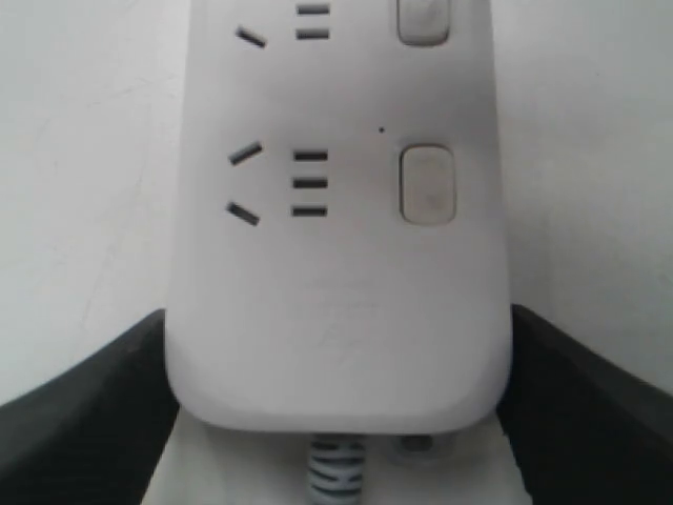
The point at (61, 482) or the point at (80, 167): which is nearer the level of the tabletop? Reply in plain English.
Of the point at (61, 482) and the point at (80, 167), the point at (80, 167) is lower.
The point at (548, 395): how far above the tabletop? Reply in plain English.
The point at (548, 395) is 31 millimetres above the tabletop.
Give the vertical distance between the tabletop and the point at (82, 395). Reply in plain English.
Measured up from the tabletop, the point at (82, 395) is at 49 millimetres.
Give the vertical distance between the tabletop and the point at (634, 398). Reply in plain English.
Relative to the tabletop, the height of the point at (634, 398) is 48 millimetres.
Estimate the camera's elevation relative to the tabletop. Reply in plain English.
The camera is 135 millimetres above the tabletop.
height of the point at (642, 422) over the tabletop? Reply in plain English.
The point at (642, 422) is 54 millimetres above the tabletop.
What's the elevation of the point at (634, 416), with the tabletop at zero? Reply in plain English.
Measured up from the tabletop, the point at (634, 416) is at 52 millimetres.
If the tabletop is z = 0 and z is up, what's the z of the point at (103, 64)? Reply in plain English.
Relative to the tabletop, the height of the point at (103, 64) is 0 millimetres.
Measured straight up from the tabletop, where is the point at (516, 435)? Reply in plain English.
Measured up from the tabletop, the point at (516, 435) is at 15 millimetres.
